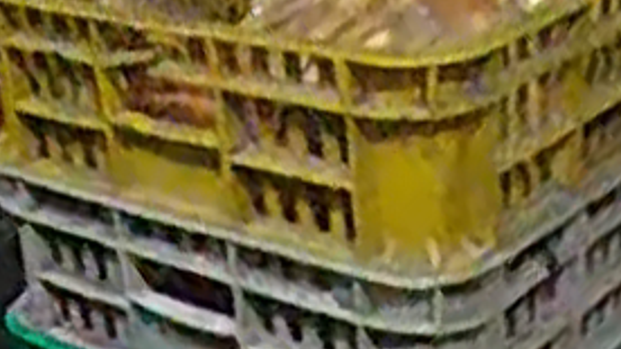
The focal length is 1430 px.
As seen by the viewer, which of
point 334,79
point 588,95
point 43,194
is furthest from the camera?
point 43,194

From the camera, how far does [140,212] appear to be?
994 mm

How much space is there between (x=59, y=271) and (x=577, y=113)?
15.80 inches

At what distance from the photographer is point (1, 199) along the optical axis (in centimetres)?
109.3

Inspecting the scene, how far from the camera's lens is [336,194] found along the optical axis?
0.856 meters

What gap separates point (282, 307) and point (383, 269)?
8.2 cm

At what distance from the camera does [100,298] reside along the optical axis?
1.051 metres

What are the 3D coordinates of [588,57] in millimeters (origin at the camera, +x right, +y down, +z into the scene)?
(170, -72, 894)

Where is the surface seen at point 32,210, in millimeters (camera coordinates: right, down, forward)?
(-215, 28, 1101)

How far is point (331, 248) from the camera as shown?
0.879 meters

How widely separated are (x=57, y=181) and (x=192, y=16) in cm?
20.4

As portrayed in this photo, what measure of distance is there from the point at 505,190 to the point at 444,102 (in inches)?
3.22

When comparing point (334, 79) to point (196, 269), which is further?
point (196, 269)

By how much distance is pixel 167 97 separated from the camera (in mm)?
930

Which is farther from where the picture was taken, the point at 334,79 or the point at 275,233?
the point at 275,233

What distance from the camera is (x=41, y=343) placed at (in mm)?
1090

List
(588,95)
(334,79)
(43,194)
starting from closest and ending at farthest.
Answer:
(334,79) < (588,95) < (43,194)

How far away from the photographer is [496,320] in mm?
882

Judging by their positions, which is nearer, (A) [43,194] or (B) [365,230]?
(B) [365,230]

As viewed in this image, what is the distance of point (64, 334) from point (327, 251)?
0.290 m

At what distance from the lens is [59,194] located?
3.521ft

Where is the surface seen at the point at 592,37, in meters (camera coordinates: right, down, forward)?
(0.174, -0.085, 0.898)

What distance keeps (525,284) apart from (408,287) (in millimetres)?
89
